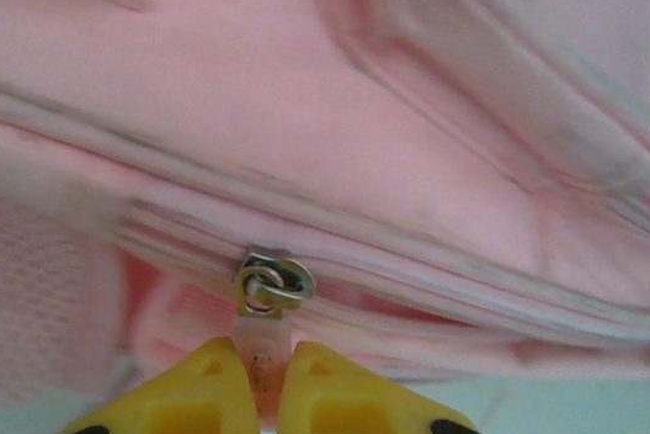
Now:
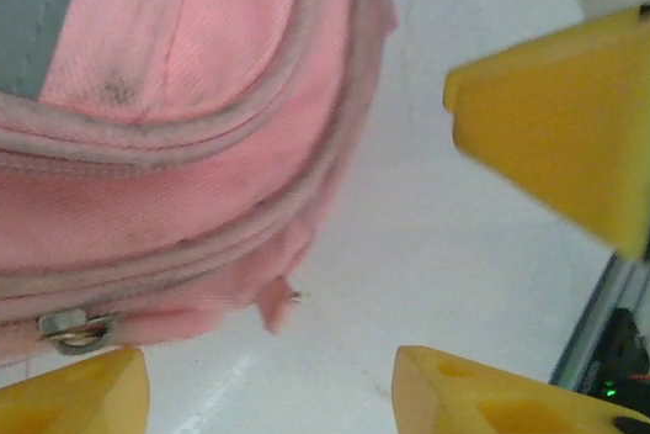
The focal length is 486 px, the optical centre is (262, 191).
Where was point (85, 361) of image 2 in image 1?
on the gripper
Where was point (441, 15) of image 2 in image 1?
out of view
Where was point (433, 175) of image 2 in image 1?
out of view
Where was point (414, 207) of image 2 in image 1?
out of view
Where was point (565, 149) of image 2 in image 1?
out of view
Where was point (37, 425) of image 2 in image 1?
on the gripper
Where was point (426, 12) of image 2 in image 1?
out of view
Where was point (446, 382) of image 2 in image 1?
on the gripper
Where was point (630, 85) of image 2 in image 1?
out of view
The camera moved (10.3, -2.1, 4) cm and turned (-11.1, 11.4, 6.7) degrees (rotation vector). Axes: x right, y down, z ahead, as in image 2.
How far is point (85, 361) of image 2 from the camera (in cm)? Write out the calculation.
Same point in image 1: it moves with the camera, so can't triangulate
Estimated depth ≈ 8.4 cm
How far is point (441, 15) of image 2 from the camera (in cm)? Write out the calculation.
Same point in image 1: out of view, so can't triangulate
Estimated depth ≈ 33.6 cm
